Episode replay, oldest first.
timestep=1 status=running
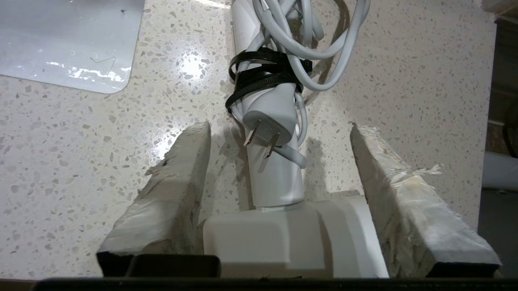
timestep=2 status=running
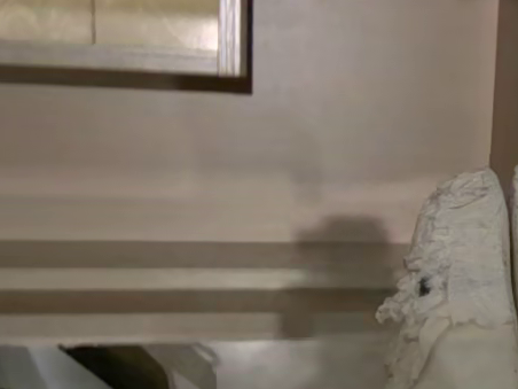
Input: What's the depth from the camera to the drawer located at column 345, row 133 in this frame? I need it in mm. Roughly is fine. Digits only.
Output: 751
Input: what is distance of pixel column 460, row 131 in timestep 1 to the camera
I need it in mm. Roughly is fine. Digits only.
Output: 257
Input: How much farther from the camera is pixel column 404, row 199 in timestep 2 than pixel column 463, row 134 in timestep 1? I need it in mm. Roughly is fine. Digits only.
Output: 496
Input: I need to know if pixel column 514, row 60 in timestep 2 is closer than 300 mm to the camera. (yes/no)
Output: No
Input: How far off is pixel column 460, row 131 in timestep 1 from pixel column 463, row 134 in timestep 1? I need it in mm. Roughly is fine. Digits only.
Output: 4
